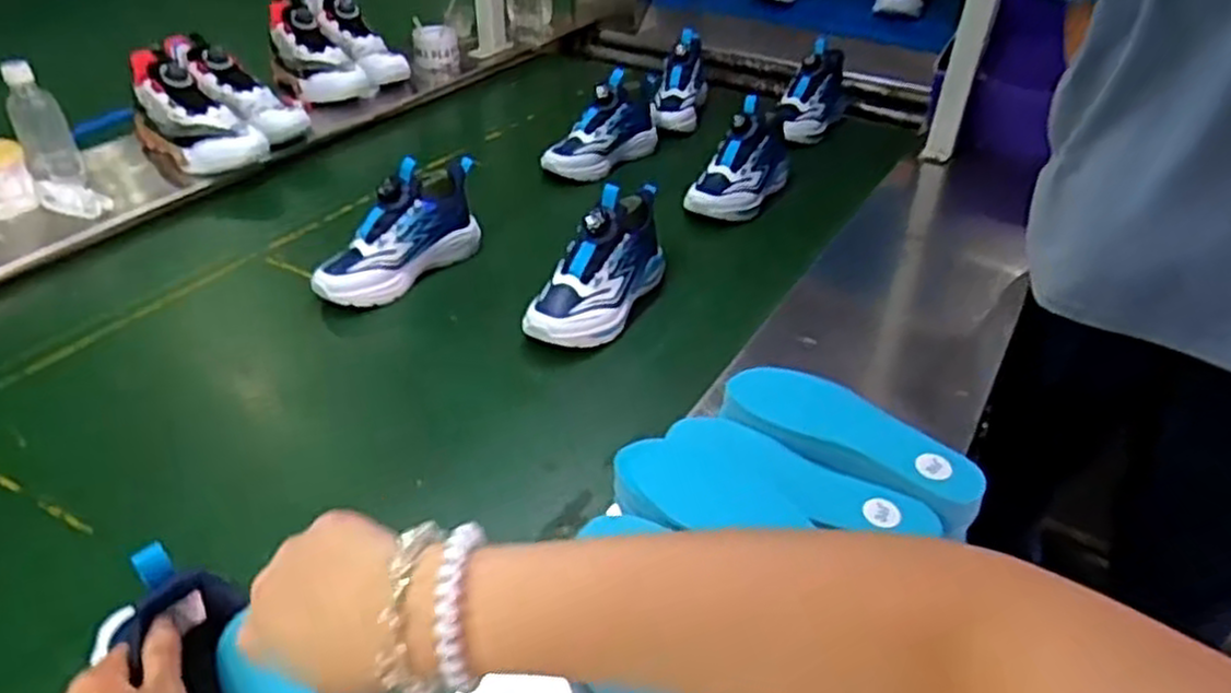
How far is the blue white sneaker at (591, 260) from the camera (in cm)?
91.0
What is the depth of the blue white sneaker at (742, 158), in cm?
111.8
